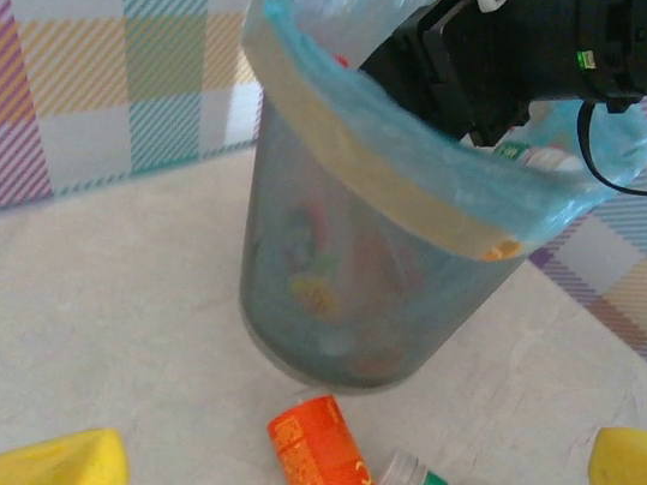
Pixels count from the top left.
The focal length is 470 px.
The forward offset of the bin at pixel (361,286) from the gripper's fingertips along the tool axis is 8.3 inches.
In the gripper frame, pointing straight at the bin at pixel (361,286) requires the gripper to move down.
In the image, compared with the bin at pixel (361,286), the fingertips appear lower.
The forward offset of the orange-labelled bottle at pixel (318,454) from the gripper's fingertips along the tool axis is 7.0 inches.
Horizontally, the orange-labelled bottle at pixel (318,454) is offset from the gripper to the left.
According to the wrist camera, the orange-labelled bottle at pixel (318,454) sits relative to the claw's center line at 7.4 inches down.
